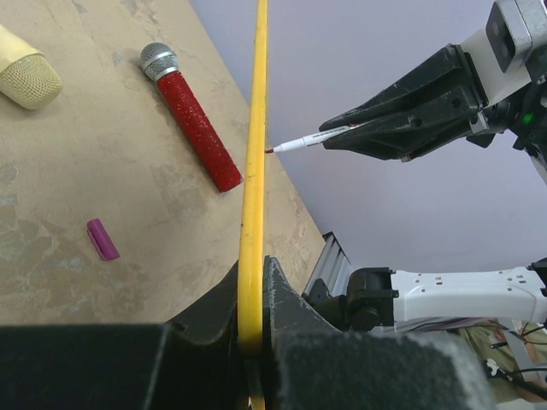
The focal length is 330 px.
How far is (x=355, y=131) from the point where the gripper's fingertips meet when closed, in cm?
19.6

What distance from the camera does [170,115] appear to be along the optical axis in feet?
1.592

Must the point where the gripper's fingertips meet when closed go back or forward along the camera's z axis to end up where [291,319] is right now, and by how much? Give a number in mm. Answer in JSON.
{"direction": "back", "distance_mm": 68}

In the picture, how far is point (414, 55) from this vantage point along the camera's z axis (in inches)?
25.33

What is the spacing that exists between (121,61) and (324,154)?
45.0 cm

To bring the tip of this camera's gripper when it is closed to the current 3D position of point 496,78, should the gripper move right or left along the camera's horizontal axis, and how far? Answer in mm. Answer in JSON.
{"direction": "right", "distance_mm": 179}

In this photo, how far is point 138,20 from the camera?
1.705 ft

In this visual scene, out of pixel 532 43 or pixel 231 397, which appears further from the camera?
pixel 532 43

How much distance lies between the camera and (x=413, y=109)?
28.6cm

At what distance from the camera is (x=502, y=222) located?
699 mm

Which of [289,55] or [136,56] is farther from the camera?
[289,55]

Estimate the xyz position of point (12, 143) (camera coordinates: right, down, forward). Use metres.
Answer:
(-0.229, -0.055, 0.283)

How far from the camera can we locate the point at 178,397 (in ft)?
0.126

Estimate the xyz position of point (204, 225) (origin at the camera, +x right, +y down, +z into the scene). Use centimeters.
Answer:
(-10.0, 2.3, 45.1)

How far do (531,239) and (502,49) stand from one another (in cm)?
61.0

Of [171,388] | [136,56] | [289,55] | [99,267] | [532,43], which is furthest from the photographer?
[289,55]

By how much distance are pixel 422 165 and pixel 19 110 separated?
67.2cm

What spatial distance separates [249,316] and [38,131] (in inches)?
12.96

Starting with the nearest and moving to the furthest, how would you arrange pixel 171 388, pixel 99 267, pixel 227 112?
pixel 171 388 < pixel 99 267 < pixel 227 112

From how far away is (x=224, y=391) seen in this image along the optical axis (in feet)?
0.196

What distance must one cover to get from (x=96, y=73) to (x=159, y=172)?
137 millimetres

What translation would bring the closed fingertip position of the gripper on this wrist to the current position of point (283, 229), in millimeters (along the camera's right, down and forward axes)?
(16, 17, 493)

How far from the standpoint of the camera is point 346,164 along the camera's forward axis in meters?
0.754

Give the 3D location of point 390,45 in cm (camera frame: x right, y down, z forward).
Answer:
(21.9, -32.0, 65.2)

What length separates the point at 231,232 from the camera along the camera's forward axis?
0.494 meters

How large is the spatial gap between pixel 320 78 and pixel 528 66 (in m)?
0.518

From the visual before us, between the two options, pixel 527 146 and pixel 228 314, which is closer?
pixel 228 314
